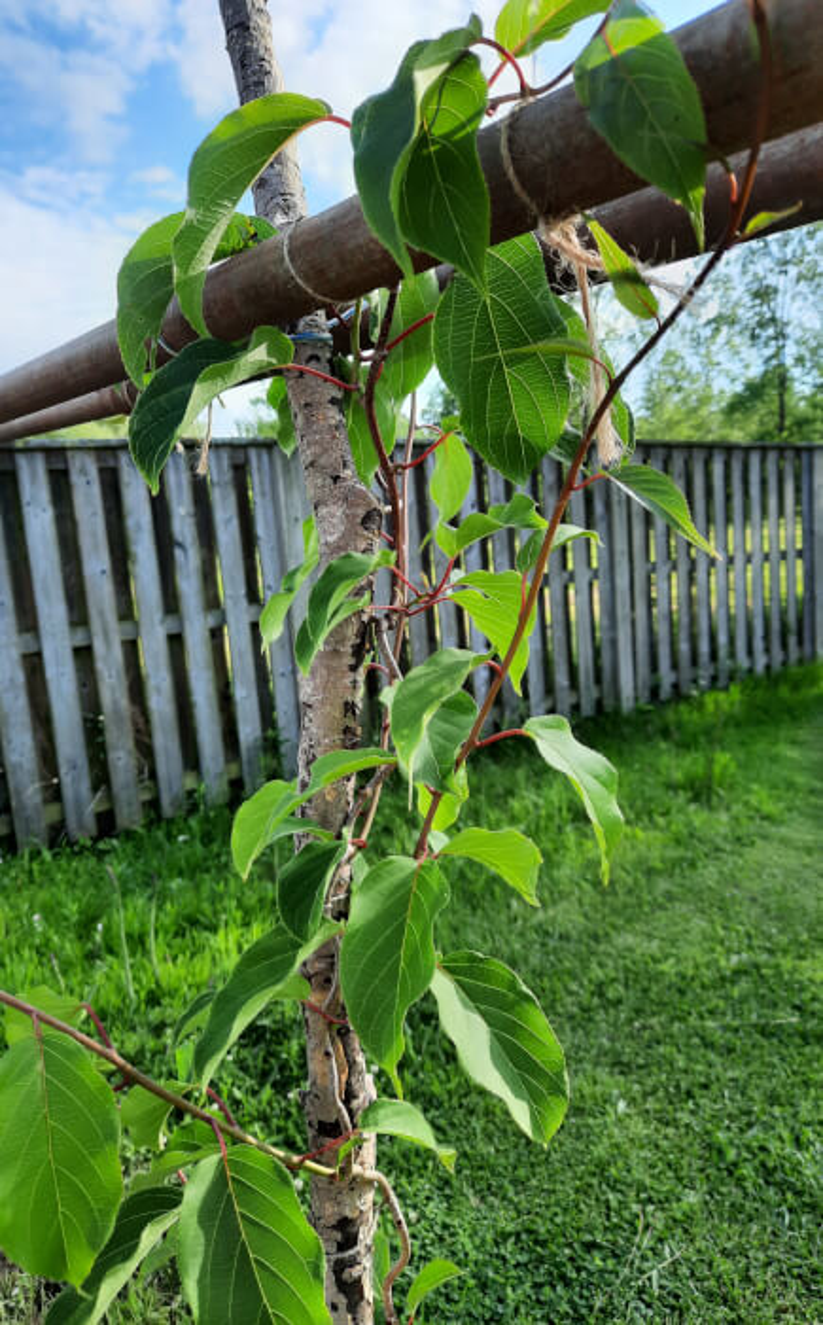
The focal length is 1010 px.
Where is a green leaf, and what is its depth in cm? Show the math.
Pixel: (400, 133)
Edges: (371, 228), (445, 33)
Apparent span = sqrt((445 - 371)^2 + (228 - 33)^2) = 209 px
True span: about 10.5 cm
Depth = focal length * true span / apparent span = 1010 * 10.5 / 209 = 50.7 cm
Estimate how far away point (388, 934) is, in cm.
66.5
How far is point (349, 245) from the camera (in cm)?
61.0
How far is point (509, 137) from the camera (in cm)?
54.0
